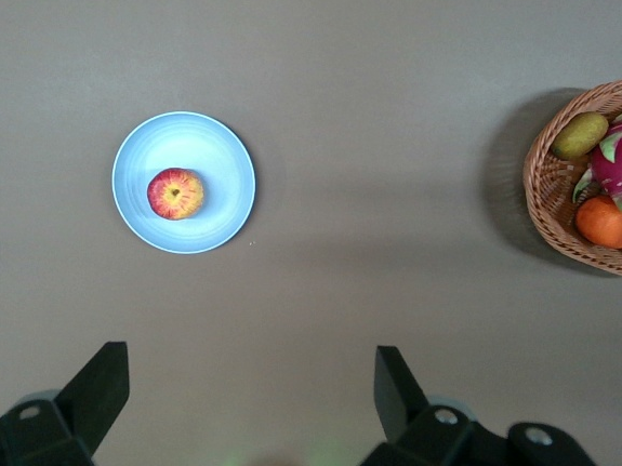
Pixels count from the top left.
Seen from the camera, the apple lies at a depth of 549 mm.
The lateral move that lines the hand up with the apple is 126 mm to the left.
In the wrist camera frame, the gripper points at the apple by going up.
